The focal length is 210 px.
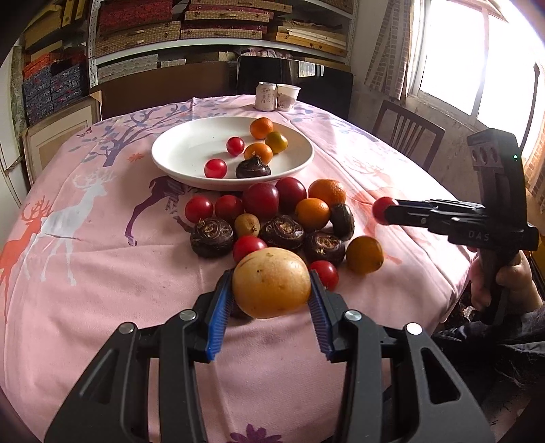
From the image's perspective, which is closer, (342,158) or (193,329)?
(193,329)

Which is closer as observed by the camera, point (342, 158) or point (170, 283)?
point (170, 283)

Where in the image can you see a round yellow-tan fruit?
(271,282)

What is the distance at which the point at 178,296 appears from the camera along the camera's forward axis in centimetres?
15.5

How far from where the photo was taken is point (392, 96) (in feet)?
3.624

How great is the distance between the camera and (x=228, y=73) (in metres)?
1.046

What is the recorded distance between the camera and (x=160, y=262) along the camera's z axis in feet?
0.579

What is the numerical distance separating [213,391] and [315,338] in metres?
0.081

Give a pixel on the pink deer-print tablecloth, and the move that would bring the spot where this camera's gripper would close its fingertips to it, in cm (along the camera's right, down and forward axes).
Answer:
(102,273), offset (-16.2, 1.2, 2.1)

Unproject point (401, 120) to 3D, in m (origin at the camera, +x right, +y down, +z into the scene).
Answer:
(0.640, -0.508, 0.780)

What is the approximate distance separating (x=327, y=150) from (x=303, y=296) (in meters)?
0.361

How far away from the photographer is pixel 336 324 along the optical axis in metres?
0.073

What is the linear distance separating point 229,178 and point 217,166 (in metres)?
0.032

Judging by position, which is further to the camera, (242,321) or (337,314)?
(242,321)

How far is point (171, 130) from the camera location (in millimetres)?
318

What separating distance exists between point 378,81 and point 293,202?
162.3 cm

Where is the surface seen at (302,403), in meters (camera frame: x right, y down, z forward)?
(0.020, 0.112, 0.094)

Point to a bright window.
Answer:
(477,51)

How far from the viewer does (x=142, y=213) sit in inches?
8.65

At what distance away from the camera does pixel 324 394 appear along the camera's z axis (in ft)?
0.328
